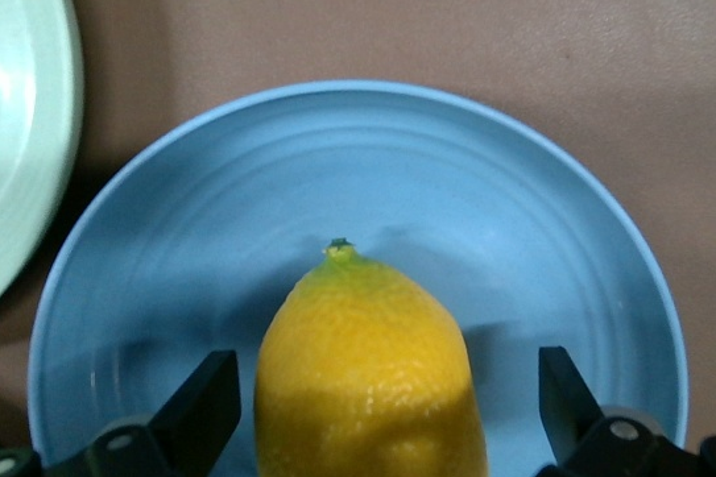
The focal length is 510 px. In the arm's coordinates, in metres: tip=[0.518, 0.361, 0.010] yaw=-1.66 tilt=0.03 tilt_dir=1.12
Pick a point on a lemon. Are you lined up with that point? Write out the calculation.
Lemon: pixel (365, 398)
Spot straight below the gripper: (390, 355)
Error right in the picture ~ -0.001 m
Error up in the picture ~ 0.012 m, ignoring height (the point only appears below the landing spot because of the viewpoint)
Picture right, in the arm's axes = (cos(yaw), sin(yaw)) = (cos(-1.66), sin(-1.66)) = (-0.089, -0.996)
Picture up, in the arm's axes = (-sin(yaw), cos(yaw)) = (0.996, -0.089)
Move = error right * picture right + error up * picture up = -0.001 * (-0.089, -0.996) + 0.012 * (0.996, -0.089) = (0.012, 0.000) m
Target = tip + move = (0.518, 0.361) + (0.012, 0.000) = (0.530, 0.361) m
Distance to move = sqrt(0.012**2 + 0.000**2) = 0.012 m
Lined up (within 0.02 m)? 0.012 < 0.02, so yes
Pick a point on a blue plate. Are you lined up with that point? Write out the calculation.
Blue plate: pixel (178, 265)
Spot straight below the gripper: (390, 355)
Error right in the picture ~ -0.068 m
Error up in the picture ~ 0.029 m
Picture right, in the arm's axes = (cos(yaw), sin(yaw)) = (cos(-1.66), sin(-1.66)) = (-0.089, -0.996)
Picture up, in the arm's axes = (-sin(yaw), cos(yaw)) = (0.996, -0.089)
Move = error right * picture right + error up * picture up = -0.068 * (-0.089, -0.996) + 0.029 * (0.996, -0.089) = (0.035, 0.065) m
Target = tip + move = (0.518, 0.361) + (0.035, 0.065) = (0.553, 0.426) m
Distance to move = sqrt(0.035**2 + 0.065**2) = 0.074 m
Lined up (within 0.02 m)? 0.074 >= 0.02, so no
